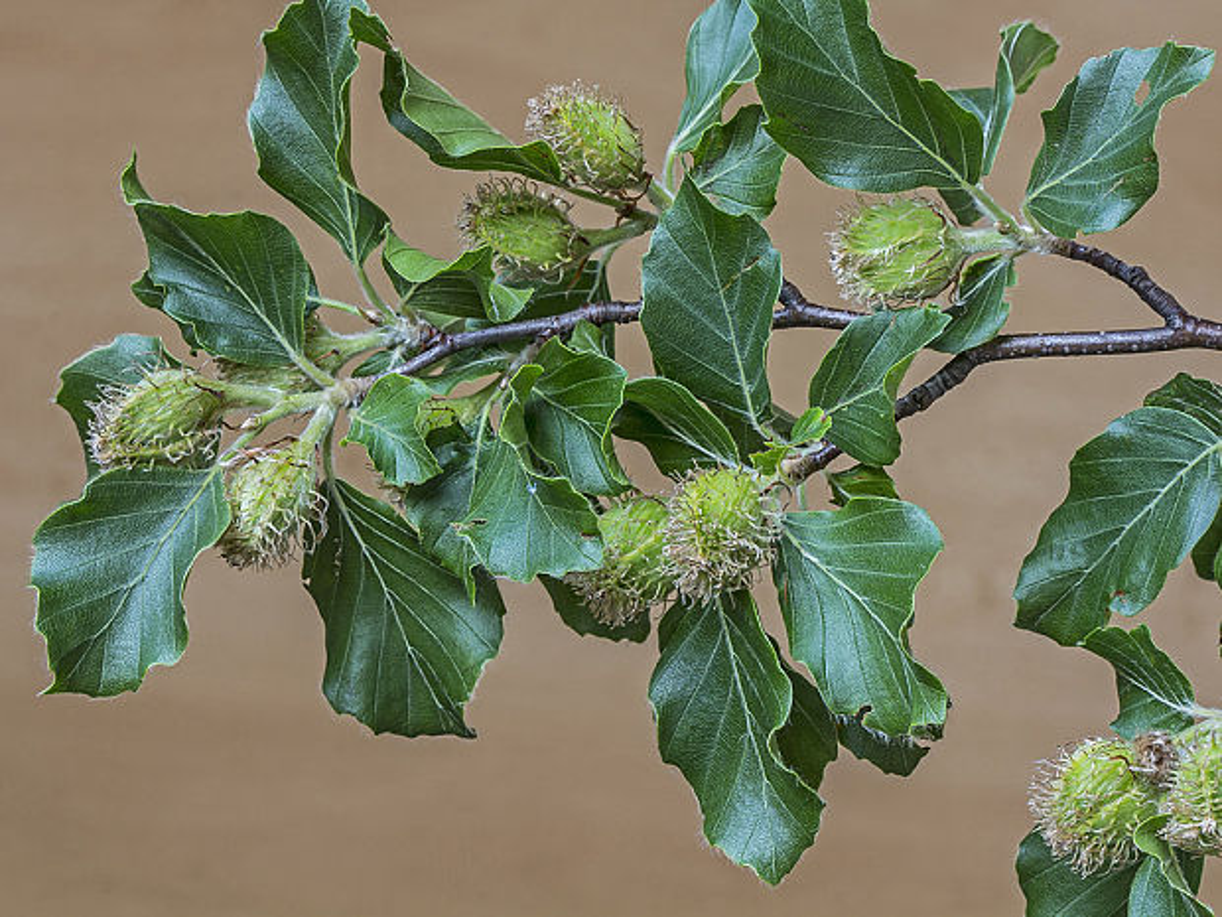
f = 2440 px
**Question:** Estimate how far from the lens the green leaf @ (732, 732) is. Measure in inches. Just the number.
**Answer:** 17.9

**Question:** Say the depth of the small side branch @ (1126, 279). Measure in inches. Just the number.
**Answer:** 18.4

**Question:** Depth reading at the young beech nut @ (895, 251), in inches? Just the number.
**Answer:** 17.7

